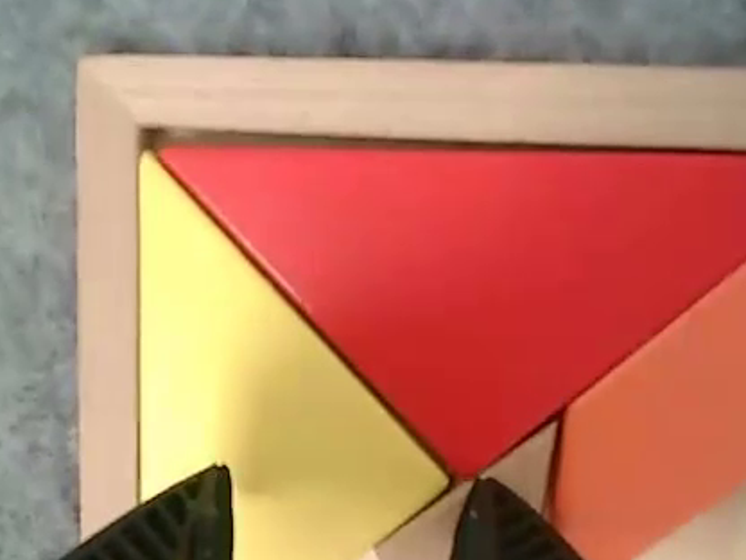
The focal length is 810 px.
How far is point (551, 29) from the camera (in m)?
0.112
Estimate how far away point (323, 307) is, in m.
0.118
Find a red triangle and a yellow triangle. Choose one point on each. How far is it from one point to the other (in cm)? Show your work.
Red triangle: at (481, 282), depth ≈ 11.4 cm
Yellow triangle: at (246, 392), depth ≈ 12.3 cm
Difference in the image plane ≈ 3.7 cm
Depth difference = 12.3 - 11.4 = 0.9 cm
Total distance = √(difference in the image plane² + depth difference²) = √(3.7² + 0.9²) = 3.8 cm
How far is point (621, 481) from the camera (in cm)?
11.7
